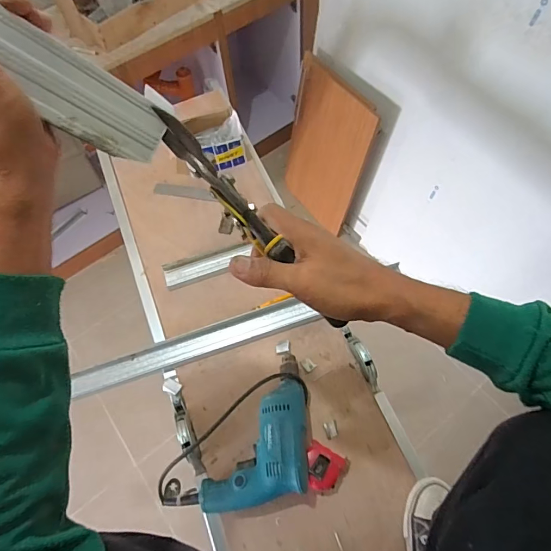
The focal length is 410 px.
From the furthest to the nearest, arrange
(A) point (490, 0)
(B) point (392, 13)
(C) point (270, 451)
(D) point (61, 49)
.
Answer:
1. (B) point (392, 13)
2. (A) point (490, 0)
3. (C) point (270, 451)
4. (D) point (61, 49)

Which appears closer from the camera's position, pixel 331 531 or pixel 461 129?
pixel 331 531

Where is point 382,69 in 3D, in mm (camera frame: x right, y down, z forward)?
(356, -687, 1350)

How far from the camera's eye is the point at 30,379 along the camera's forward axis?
0.885 feet

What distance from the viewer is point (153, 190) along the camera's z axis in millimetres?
904

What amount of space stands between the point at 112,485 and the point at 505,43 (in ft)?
5.768

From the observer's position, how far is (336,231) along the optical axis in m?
1.845

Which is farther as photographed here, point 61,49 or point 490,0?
point 490,0

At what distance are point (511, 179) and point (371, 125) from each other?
474 mm

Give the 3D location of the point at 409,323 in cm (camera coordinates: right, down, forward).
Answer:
(10.9, 3.8, 33.6)

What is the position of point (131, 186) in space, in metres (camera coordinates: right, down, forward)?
(-0.323, -0.199, 0.914)

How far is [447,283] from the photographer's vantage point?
5.200 feet

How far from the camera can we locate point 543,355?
29.7cm

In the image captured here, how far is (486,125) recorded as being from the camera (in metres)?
1.203

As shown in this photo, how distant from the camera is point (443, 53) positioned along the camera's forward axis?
46.33 inches

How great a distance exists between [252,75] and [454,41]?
120.7 centimetres

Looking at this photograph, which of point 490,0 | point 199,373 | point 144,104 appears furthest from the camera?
point 490,0

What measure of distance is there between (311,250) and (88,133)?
0.614 ft

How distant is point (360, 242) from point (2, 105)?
67.12 inches

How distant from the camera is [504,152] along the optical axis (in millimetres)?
1203

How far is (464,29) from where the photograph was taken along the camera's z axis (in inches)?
42.99

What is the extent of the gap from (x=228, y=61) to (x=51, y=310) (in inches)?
59.22

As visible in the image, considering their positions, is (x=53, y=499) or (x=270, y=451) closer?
(x=53, y=499)
